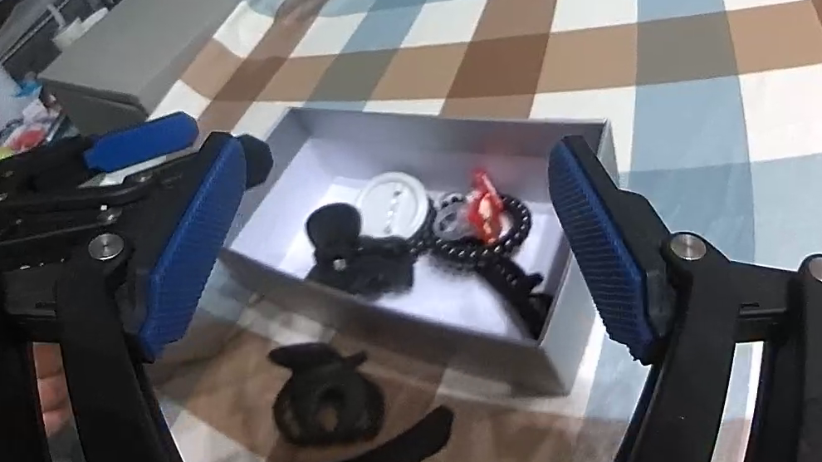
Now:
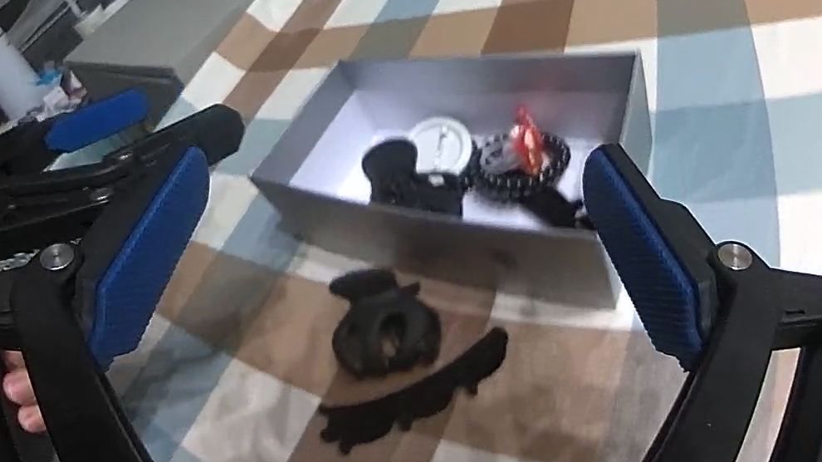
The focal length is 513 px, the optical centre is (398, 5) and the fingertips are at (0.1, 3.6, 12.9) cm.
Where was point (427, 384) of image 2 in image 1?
[369, 458]
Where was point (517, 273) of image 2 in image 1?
[466, 351]
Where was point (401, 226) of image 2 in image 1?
[339, 304]
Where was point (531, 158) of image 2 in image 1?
[487, 227]
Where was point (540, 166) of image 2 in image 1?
[496, 235]
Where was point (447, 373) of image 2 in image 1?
[390, 449]
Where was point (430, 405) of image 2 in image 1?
out of view
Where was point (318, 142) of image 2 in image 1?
[267, 195]
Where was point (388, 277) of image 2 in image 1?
[329, 351]
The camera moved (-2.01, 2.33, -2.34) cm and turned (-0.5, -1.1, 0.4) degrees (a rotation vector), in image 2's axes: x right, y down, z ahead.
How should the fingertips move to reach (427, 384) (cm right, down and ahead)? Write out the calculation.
Match in image 1: (369, 458)
Lens distortion: too large to triangulate
Estimated depth ≈ 16.9 cm
Right of the camera ≈ 1.2 cm
Down from the camera ≈ 15.6 cm
From the fingertips = (right, down, depth) − fingertips = (1.2, 15.6, 16.9) − (0.1, 3.6, 12.9) = (1.1, 12.0, 4.0) cm
If I closed now, would that point be between the fingertips? no
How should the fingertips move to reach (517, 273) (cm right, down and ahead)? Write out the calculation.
Match in image 1: (466, 351)
Lens distortion: too large to triangulate
Estimated depth ≈ 18.4 cm
Right of the camera ≈ 4.8 cm
Down from the camera ≈ 10.9 cm
From the fingertips = (right, down, depth) − fingertips = (4.8, 10.9, 18.4) − (0.1, 3.6, 12.9) = (4.7, 7.3, 5.5) cm
If I closed now, would that point be between the fingertips? no
